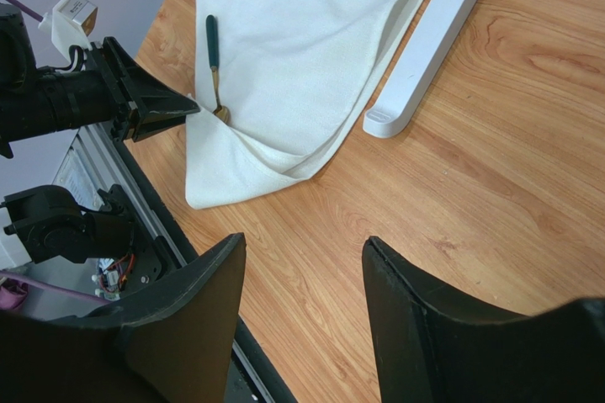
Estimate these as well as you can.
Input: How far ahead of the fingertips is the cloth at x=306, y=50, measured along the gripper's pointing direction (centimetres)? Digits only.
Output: 29.8
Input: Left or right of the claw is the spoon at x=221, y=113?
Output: left
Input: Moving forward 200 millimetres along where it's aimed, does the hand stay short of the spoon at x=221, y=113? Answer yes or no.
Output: Yes.
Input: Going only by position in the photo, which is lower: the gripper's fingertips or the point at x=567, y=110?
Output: The gripper's fingertips.
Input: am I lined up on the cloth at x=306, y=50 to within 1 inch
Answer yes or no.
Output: No.
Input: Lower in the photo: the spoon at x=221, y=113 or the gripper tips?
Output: The gripper tips.
